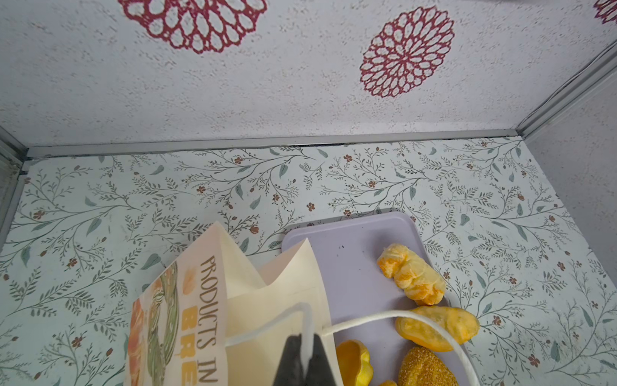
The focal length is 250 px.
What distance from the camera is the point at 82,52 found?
1.223ft

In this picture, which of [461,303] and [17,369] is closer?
[17,369]

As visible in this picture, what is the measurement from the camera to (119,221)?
0.431 m

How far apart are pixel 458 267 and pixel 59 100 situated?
0.767m

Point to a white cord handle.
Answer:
(306, 320)

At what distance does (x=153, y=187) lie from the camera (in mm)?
470

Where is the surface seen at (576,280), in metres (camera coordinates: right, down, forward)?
(0.539, 0.166, 0.518)

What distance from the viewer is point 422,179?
578mm

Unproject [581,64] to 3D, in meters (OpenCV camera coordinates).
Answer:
(0.608, -0.265, 0.594)

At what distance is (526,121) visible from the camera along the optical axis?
722mm

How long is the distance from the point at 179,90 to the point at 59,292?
0.354m

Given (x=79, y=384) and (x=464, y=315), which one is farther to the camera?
(x=464, y=315)

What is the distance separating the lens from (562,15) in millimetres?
482

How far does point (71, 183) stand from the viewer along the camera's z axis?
0.449m

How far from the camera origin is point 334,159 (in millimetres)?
566

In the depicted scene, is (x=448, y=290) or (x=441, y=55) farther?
(x=441, y=55)

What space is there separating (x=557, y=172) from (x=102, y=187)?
1.043m

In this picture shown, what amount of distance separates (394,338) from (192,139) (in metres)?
0.536
